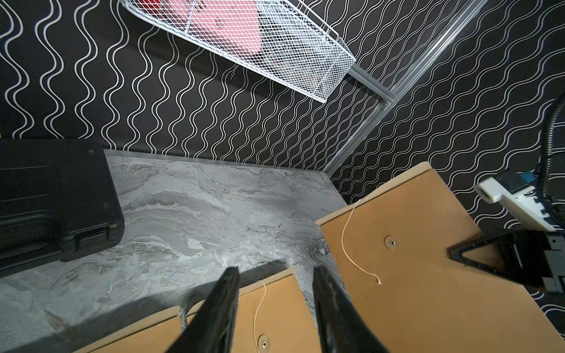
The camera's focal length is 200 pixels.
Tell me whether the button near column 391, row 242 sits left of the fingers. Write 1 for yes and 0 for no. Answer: 0
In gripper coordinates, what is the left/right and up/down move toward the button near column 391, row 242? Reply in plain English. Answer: It's 20.8 centimeters right and 19.1 centimeters down.
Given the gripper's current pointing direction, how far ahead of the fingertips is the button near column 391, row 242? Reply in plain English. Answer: Close to 20.2 centimeters.
